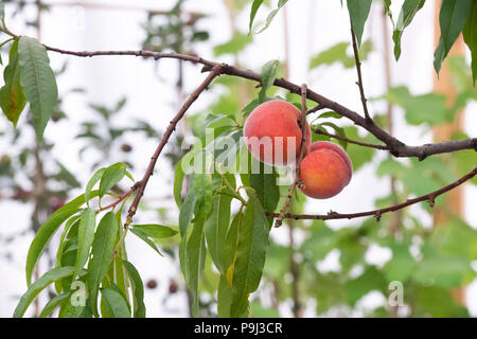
- Please tell me the depth of the thin twig at (163, 144) as seen from the camera.
- 0.806m.
- Estimate the distance between the camera and the ripe peach at (275, 132).
- 0.872m.
- depth of the leaf at (249, 253)
- 0.850m.
